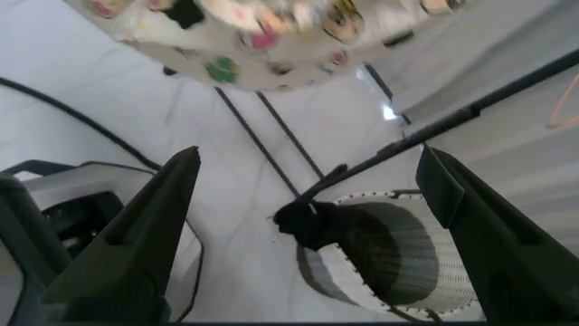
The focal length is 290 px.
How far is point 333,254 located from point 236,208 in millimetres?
461

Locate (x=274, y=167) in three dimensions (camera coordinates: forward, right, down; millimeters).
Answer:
(1175, -51, 15)

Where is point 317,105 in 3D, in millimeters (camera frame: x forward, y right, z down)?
(1345, 138, -267)

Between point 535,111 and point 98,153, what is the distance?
1537 mm

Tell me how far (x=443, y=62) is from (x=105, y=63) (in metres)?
1.357

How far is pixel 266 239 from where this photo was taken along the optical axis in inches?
42.47

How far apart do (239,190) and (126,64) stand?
0.630 meters

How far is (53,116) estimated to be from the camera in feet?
3.038

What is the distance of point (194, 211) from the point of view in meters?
1.013

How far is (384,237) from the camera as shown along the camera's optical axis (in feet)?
3.625

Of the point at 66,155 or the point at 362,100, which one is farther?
the point at 362,100

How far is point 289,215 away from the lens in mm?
736

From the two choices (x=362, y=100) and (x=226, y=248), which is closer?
(x=226, y=248)

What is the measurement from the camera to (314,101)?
4.409ft

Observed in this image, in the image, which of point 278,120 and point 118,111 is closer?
point 118,111

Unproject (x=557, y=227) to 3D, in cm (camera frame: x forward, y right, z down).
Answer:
(116.9, 110.7, 26.3)

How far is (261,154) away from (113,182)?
0.581m

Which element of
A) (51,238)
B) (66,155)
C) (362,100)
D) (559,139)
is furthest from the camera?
(362,100)

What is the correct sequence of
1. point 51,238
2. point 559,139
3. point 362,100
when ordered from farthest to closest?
point 362,100
point 559,139
point 51,238

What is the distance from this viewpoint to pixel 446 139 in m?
1.393

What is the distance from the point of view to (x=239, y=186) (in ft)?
3.610

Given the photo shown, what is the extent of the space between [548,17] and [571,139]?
429 millimetres

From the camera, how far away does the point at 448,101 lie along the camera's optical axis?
124.9cm
